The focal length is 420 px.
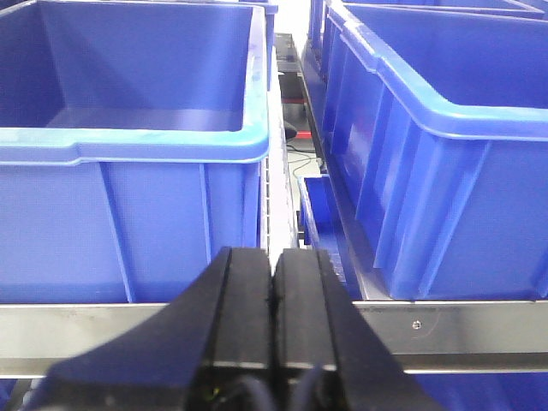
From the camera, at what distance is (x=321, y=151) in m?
0.618

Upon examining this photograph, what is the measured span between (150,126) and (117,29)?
0.493ft

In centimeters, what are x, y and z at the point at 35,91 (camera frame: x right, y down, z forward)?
(-30.3, -12.7, 56.6)

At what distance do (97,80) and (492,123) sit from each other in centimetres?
59.1

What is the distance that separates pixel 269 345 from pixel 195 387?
0.021m

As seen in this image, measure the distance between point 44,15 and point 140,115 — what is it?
0.186m

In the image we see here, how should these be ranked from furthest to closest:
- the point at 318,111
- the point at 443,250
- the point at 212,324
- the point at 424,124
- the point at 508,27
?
the point at 318,111 > the point at 508,27 > the point at 443,250 > the point at 424,124 > the point at 212,324

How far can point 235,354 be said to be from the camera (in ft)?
0.251

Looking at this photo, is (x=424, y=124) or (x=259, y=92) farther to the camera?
(x=259, y=92)

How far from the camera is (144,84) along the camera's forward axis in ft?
2.201

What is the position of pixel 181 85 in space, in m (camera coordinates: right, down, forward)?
(-0.130, -0.161, 0.670)

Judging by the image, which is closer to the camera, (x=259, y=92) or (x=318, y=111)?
(x=259, y=92)

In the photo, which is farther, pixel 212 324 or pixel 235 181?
pixel 235 181

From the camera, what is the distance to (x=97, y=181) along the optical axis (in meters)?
0.272

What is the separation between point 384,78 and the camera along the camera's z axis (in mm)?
321

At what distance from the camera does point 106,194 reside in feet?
0.906

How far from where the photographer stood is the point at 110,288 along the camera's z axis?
0.341 m

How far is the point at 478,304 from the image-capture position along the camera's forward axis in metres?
0.348

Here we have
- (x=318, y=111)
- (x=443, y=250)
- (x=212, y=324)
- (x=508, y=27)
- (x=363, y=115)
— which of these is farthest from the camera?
(x=318, y=111)

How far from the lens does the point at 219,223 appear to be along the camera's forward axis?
30.6 centimetres

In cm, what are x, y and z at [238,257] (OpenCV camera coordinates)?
(-0.7, 1.8, 11.0)

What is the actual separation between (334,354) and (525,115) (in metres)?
0.232

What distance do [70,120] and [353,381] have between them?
2.213ft
